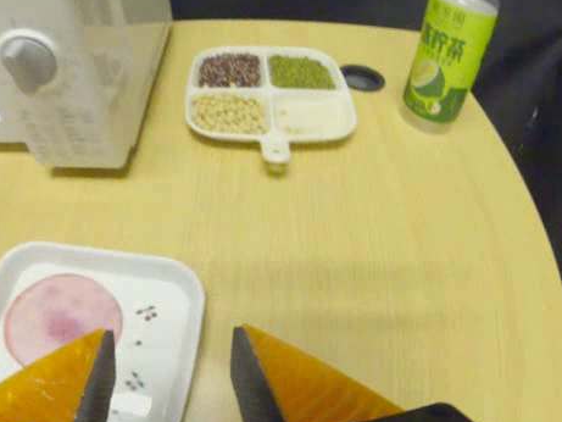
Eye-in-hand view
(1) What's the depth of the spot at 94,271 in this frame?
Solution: About 24.7 centimetres.
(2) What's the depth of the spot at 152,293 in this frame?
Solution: About 24.3 centimetres.
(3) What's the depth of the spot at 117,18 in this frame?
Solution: About 23.6 centimetres.
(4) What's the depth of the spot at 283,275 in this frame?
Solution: About 26.5 centimetres.
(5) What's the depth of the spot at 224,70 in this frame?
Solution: About 39.2 centimetres.
